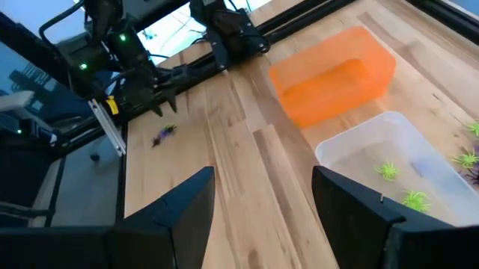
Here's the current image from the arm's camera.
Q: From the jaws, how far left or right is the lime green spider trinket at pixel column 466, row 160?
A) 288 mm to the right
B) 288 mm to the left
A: A
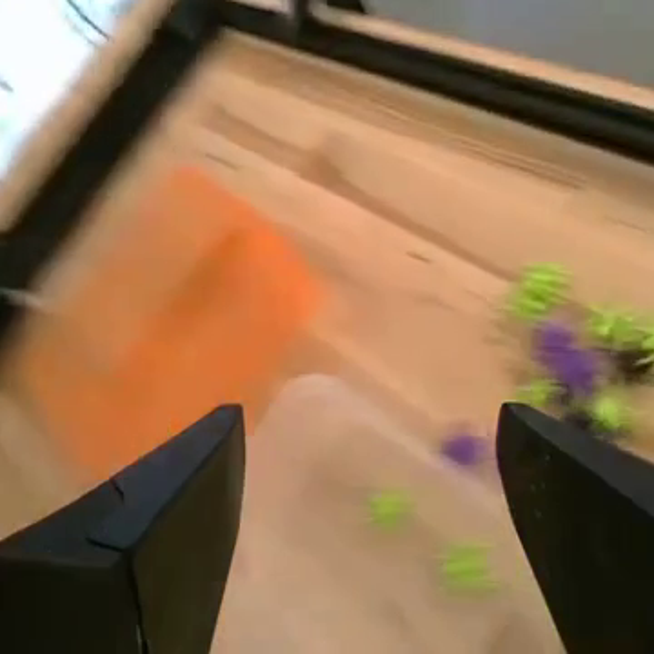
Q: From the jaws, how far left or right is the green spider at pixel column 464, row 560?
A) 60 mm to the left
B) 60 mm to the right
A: B
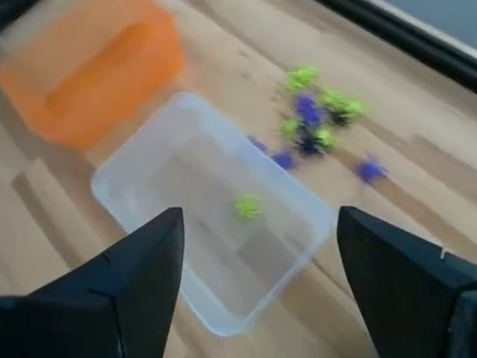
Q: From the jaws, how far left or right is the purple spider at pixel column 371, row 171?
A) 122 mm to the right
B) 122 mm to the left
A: A
